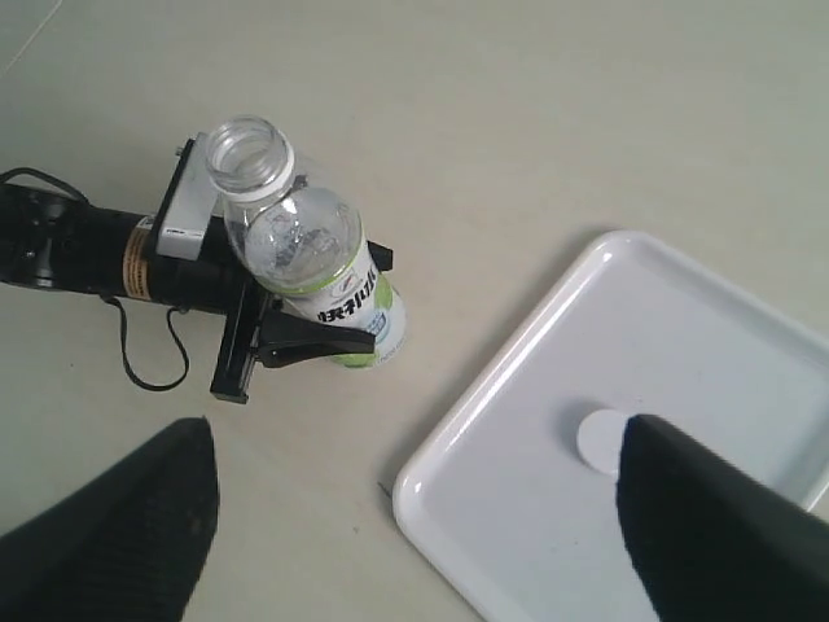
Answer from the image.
the bottle lateral position vs fingertips: Left 5.3 cm.
left or right from the gripper to the white tray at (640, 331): Right.
tool tip to the bottle along axis: 18.3 cm.
